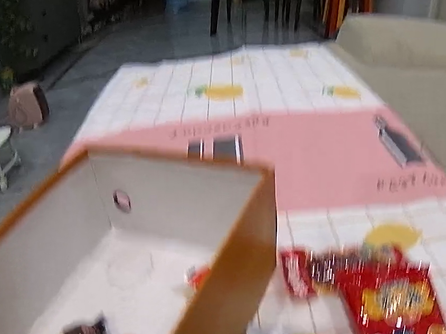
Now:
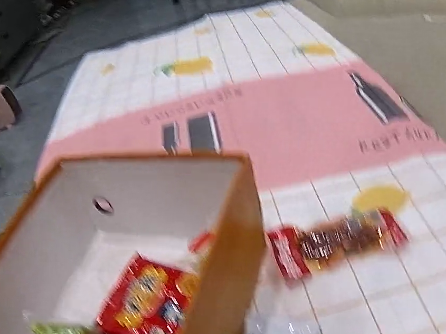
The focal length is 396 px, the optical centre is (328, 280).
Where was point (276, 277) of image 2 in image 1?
[282, 294]
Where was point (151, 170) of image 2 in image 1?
[176, 171]
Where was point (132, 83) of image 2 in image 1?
[164, 99]
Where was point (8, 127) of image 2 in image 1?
[34, 126]
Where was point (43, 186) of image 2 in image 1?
[66, 170]
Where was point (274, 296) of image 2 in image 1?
[278, 312]
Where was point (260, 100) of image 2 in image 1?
[286, 131]
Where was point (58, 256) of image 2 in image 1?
[70, 242]
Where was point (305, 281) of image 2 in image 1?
[310, 301]
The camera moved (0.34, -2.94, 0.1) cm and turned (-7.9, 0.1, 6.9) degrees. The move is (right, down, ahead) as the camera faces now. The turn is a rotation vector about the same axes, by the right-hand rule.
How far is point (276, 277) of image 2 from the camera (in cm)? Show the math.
In image 1: (282, 294)
Lens distortion: small
With the camera's turn undone = (282, 294) rotated by (7.9, -0.1, -6.9) degrees = (280, 245)
Parallax in y = 245 - 277 = -32 px
Pixels from centre = 245 - 280 = -35 px
Depth = (focal length * move down - pixels from centre * move ahead) / parallax = (396 * (-2.94) - (-35) * 0.1) / (-32) = (-1164.24 - (-3.5)) / (-32) = -1160.74 / (-32) = 36.3 cm
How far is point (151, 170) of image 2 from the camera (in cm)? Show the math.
In image 1: (176, 171)
Lens distortion: too large to triangulate
Estimated depth: about 32.0 cm
